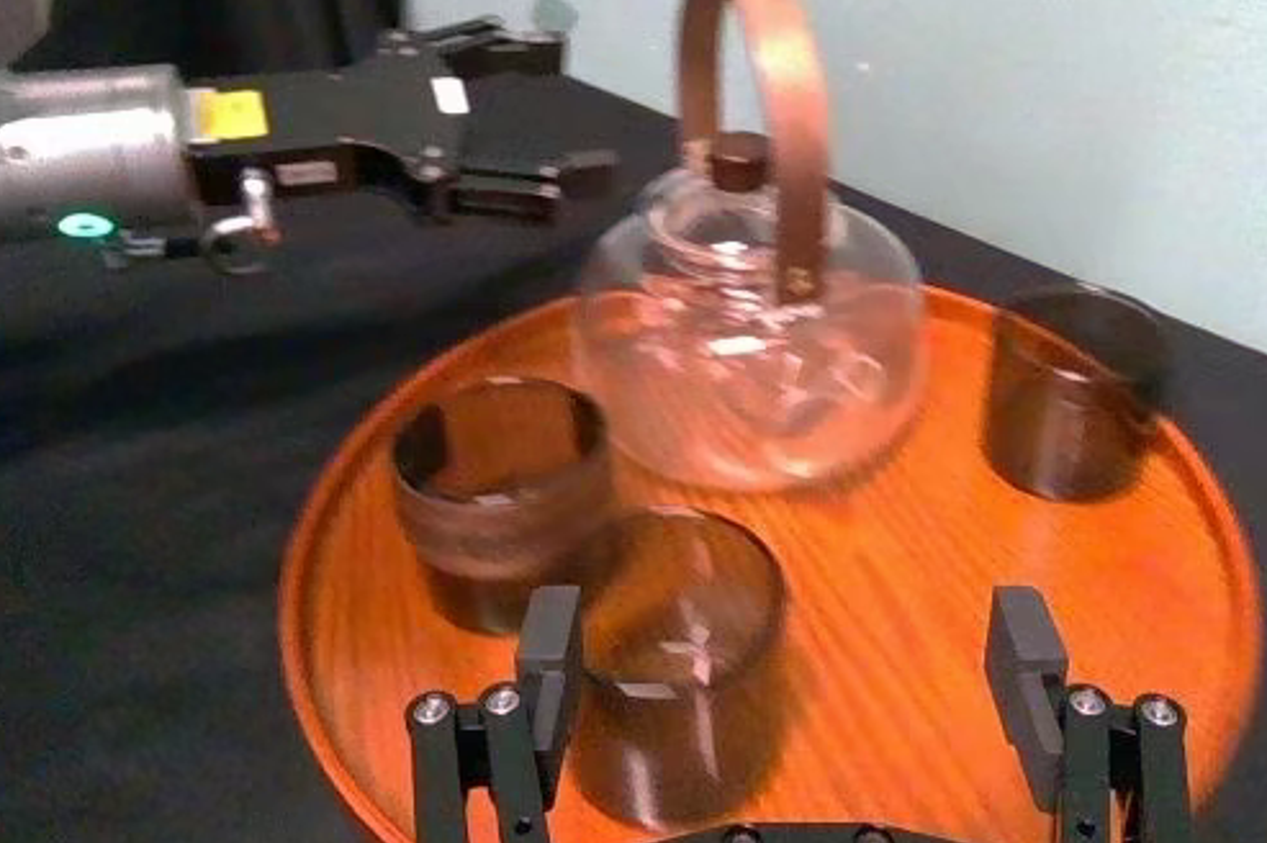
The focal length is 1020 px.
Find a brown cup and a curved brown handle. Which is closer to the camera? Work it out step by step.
Brown cup: pixel (502, 463), depth ~ 37.3 cm
Curved brown handle: pixel (764, 3), depth ~ 32.6 cm
Comparison: 32.6 < 37.3
Closer to the camera: curved brown handle
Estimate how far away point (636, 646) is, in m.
0.318
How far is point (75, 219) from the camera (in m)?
0.341
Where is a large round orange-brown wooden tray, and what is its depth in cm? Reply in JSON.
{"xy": [895, 556], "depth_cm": 35.9}
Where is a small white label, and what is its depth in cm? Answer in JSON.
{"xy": [451, 91], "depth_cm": 39.4}
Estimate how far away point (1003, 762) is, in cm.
28.8
